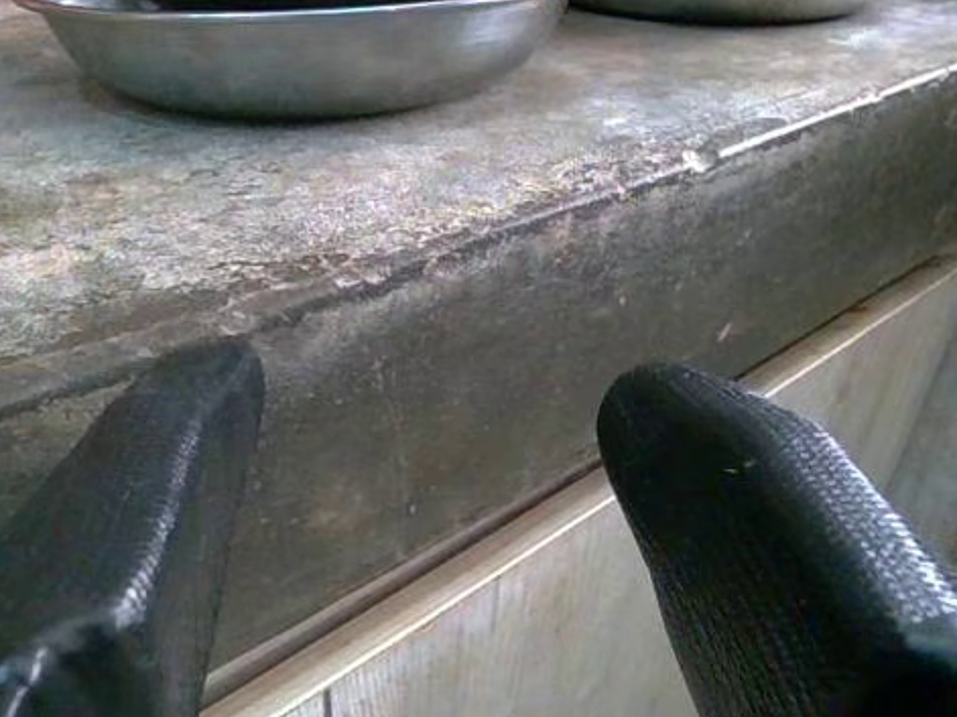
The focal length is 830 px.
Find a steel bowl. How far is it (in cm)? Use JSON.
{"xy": [407, 53], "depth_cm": 19.6}
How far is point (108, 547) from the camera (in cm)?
6.1
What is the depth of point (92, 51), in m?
0.207
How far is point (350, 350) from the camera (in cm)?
14.3
